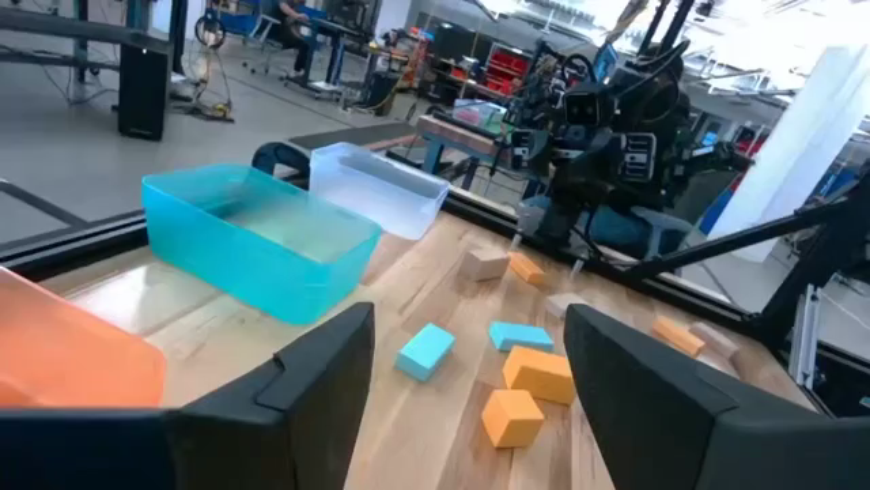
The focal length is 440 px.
<question>Should the gripper move to the right or to the left in order to pull away from the teal bin near column 276, row 245?</question>
<answer>Right.</answer>
<question>Based on this photo, does the orange cube near column 511, row 415 appear right of the end effector?</question>
<answer>Yep.</answer>
<question>to line up with the teal block near column 424, row 351, should the gripper go left or right?</question>
<answer>Left.</answer>
<question>In the camera image, is the teal bin near column 276, row 245 up or down from the orange cube near column 511, row 415?</question>
<answer>Up.</answer>
<question>When the teal block near column 424, row 351 is moved to the teal bin near column 276, row 245, is the motion up or down in the image?</question>
<answer>Up.</answer>
